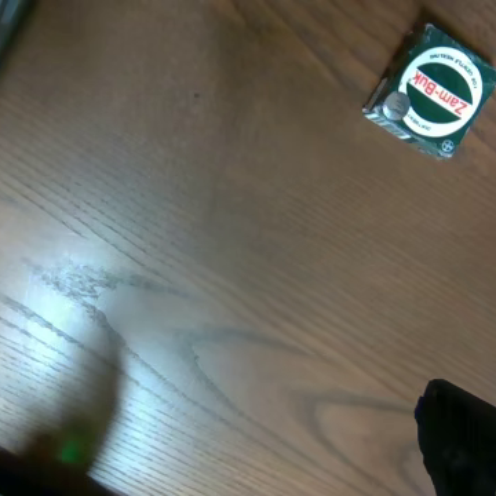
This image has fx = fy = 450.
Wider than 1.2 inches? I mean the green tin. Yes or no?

Yes

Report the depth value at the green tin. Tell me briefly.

The green tin lies at roughly 11.3 inches from the camera.

